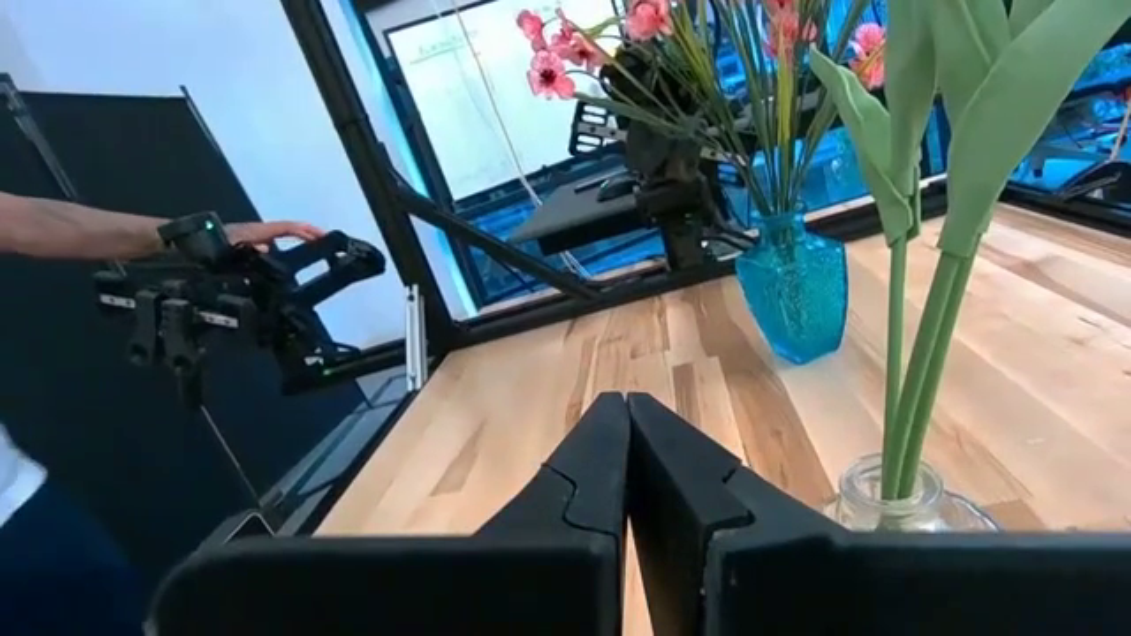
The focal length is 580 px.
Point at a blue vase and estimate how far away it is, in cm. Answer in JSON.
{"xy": [790, 271], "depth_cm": 45.0}
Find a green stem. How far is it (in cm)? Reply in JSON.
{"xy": [964, 264], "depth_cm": 15.5}
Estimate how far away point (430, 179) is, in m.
3.11
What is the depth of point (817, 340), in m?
0.47
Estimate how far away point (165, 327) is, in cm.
66.8
